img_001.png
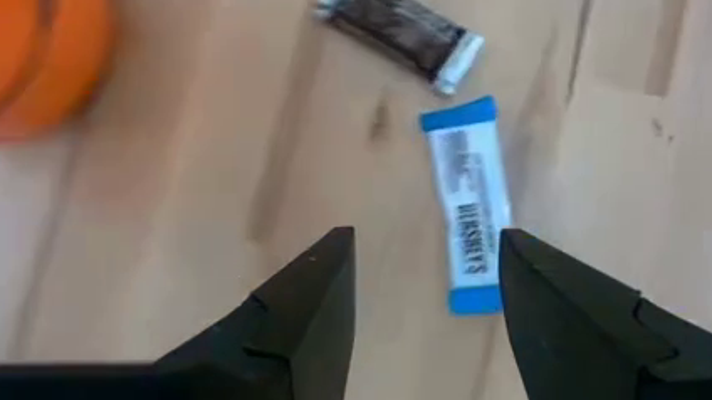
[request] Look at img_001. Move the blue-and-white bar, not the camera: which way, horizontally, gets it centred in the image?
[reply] left
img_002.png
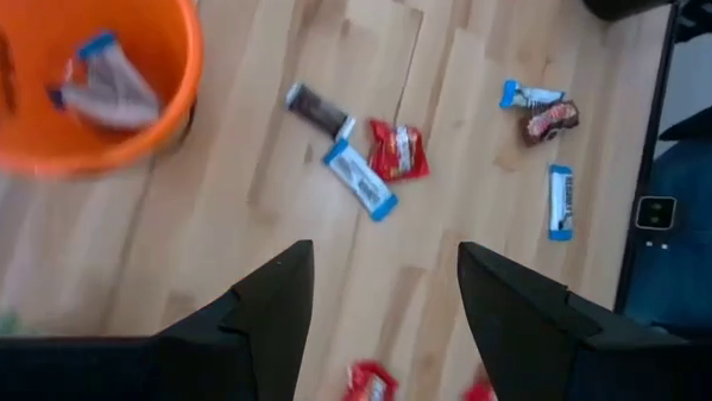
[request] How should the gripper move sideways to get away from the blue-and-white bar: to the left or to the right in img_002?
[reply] right
